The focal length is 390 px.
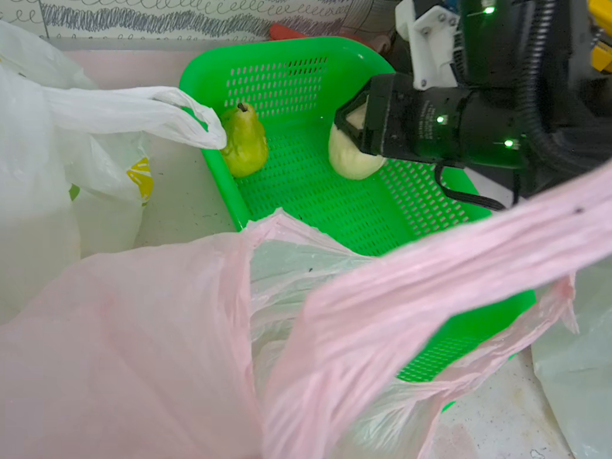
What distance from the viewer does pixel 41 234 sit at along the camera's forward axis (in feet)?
0.776

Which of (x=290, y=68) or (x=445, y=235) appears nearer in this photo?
(x=445, y=235)

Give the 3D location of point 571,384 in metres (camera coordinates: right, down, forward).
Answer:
(0.290, 0.159, 0.436)

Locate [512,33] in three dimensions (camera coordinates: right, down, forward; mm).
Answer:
(121, -108, 235)

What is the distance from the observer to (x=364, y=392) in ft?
0.275

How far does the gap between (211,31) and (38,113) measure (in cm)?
38.8

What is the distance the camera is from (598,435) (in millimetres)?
419

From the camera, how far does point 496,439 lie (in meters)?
0.423

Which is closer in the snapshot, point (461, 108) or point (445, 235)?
point (445, 235)

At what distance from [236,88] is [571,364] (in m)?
0.462

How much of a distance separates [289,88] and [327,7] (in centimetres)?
19.0

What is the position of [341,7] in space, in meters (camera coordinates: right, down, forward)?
(0.053, -0.312, 0.598)

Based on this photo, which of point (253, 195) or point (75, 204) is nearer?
point (75, 204)

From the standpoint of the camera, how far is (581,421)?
42.8 centimetres

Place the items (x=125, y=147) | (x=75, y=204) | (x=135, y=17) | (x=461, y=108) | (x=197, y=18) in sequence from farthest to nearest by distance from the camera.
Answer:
(x=197, y=18) → (x=135, y=17) → (x=125, y=147) → (x=461, y=108) → (x=75, y=204)

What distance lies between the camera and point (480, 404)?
0.435m

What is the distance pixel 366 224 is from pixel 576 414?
29.6 cm

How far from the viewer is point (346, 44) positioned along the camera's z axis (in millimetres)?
476

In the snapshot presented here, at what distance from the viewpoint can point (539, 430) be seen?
44.5cm

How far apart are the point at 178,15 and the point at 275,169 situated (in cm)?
23.4

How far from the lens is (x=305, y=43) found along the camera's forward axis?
447 mm

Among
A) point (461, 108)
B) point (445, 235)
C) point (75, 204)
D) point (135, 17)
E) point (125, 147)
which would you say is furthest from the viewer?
point (135, 17)

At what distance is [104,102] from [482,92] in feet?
0.811
